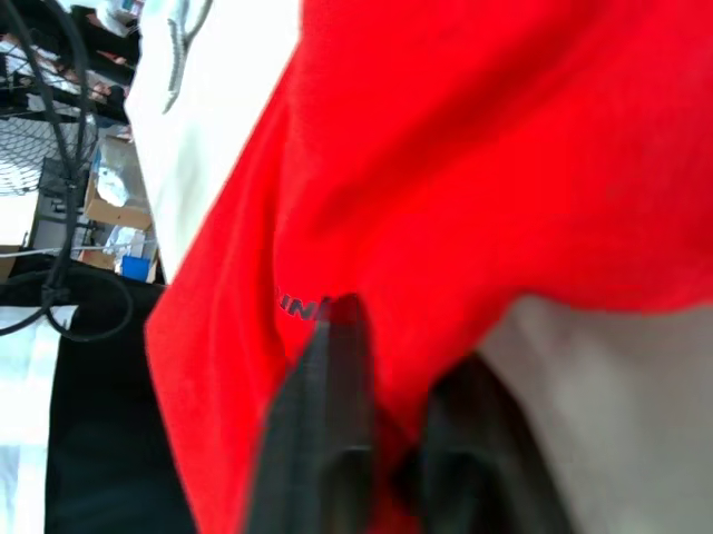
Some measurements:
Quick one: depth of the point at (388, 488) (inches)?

2.6 inches

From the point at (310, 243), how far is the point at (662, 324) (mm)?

76 millimetres

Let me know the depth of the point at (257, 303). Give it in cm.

12.7 centimetres

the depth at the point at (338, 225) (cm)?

10.3 centimetres

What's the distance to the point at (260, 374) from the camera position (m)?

0.116 metres

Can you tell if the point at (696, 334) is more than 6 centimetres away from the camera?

yep

